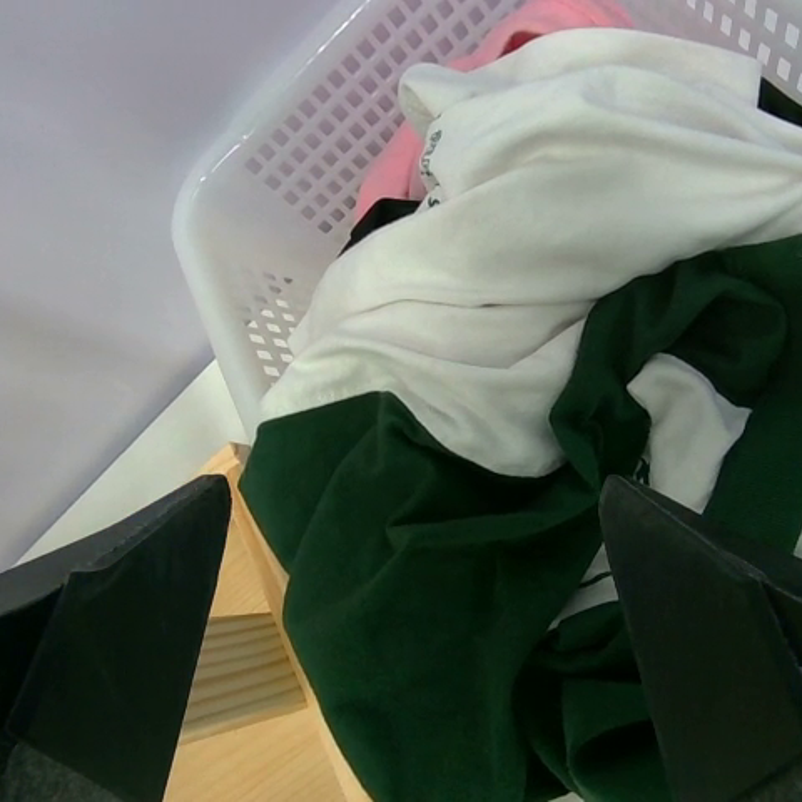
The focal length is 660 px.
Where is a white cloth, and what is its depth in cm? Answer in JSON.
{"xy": [602, 157], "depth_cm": 18.4}
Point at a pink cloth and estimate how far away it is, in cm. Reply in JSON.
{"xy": [393, 176], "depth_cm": 30.0}
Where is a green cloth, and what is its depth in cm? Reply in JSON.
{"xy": [435, 567], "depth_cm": 19.8}
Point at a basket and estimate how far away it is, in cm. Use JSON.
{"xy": [264, 221], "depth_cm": 36.0}
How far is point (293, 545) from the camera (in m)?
0.235
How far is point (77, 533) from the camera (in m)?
0.492
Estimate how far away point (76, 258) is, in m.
0.354
